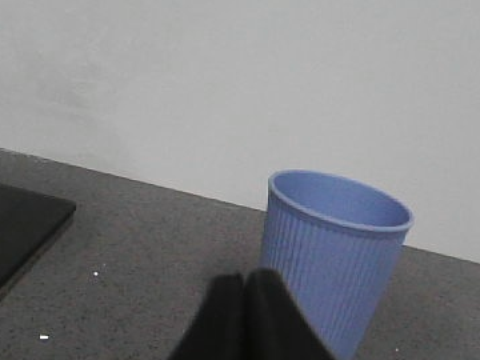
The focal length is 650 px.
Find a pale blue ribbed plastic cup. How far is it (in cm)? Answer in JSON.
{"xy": [336, 262], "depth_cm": 33.8}
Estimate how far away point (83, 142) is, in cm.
61.4
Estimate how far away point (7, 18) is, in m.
0.595
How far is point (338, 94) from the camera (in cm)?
57.7
